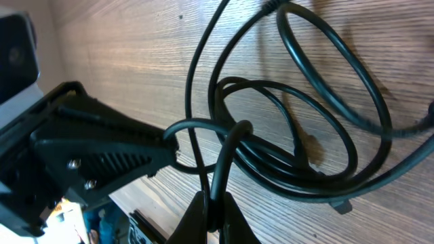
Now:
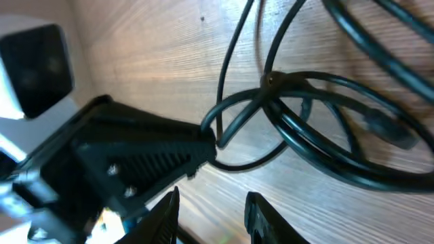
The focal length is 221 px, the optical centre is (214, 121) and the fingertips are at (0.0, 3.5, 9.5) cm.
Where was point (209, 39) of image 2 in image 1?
[186, 37]
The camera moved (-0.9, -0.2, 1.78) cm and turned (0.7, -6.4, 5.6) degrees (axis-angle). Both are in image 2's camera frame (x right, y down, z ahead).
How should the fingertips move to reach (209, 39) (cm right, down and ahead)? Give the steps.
Same point in image 1: (186, 37)
Lens distortion: small
With the camera's turn undone = (186, 37) rotated by (-0.7, 6.4, -5.6) degrees = (203, 43)
Parallax in x = 203 - 209 = -6 px, too small to triangulate
Depth by eye ~ 26.3 cm
Right of the camera = (x - centre x) * depth / focal length = (209 - 214) * 26.3 / 221 = -0.6 cm
Down from the camera = (y - centre y) * depth / focal length = (39 - 121) * 26.3 / 221 = -9.8 cm
Offset = (right, down, depth) - fingertips = (-0.6, -9.8, 26.3) - (0.0, 3.5, 9.5) = (-0.6, -13.3, 16.8) cm
Would closing now pinch that exact spot? no
